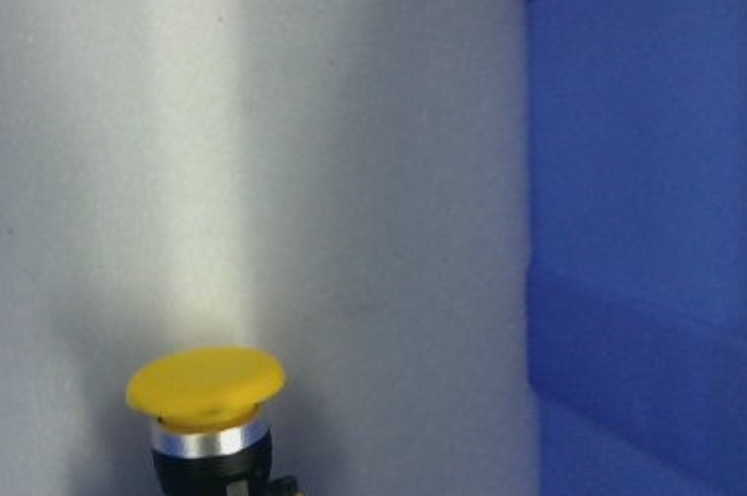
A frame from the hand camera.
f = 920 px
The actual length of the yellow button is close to 3.8 cm.
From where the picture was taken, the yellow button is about 21.6 cm away.
